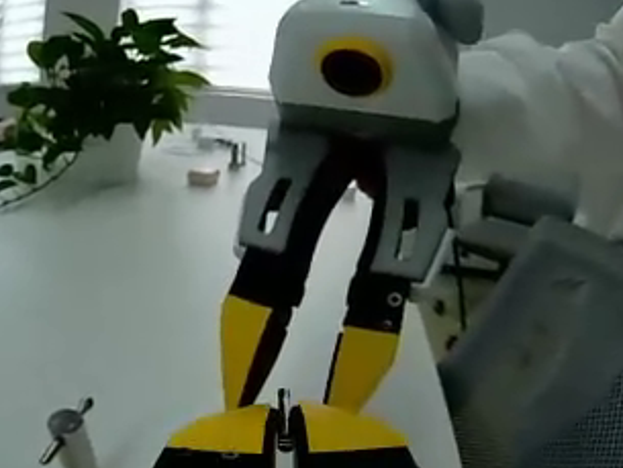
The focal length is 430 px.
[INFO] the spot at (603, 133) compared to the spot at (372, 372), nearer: The spot at (372, 372).
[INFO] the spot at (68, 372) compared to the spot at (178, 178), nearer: The spot at (68, 372).
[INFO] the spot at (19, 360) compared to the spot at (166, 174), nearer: The spot at (19, 360).
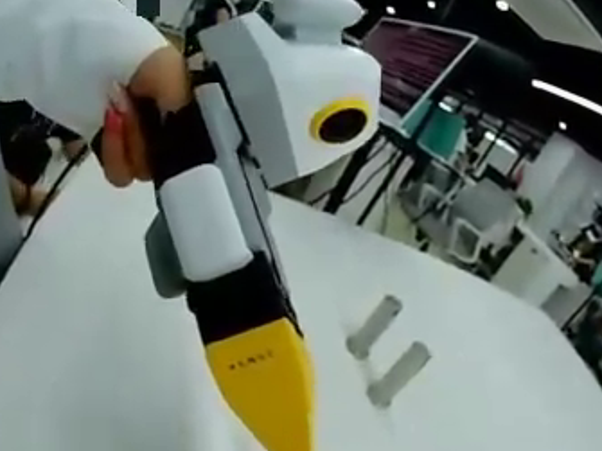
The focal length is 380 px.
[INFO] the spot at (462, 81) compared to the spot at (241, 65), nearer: The spot at (241, 65).
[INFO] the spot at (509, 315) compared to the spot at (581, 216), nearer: The spot at (509, 315).
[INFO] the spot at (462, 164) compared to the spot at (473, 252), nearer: The spot at (473, 252).
